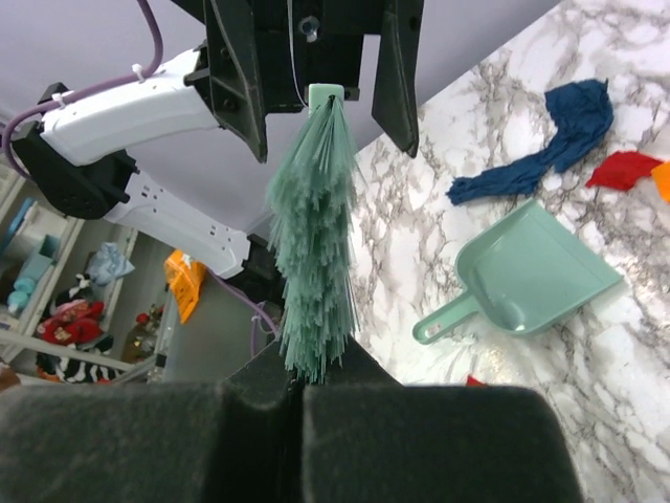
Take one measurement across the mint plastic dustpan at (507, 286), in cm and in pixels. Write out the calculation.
Physical span: about 19.7 cm
Opposite edges: (427, 343), (577, 238)
Span in pixels = sqrt((577 - 427)^2 + (343 - 238)^2) = 183 px
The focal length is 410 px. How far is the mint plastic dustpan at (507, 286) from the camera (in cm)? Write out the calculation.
Distance from the camera = focal length * physical span / span in pixels = 410 * 19.7 / 183 = 44.1 cm
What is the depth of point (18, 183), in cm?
206.1
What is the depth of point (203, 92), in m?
0.362
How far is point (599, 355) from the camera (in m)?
0.377
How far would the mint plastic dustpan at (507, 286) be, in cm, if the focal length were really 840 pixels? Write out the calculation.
Distance from the camera = focal length * physical span / span in pixels = 840 * 19.7 / 183 = 90.4 cm
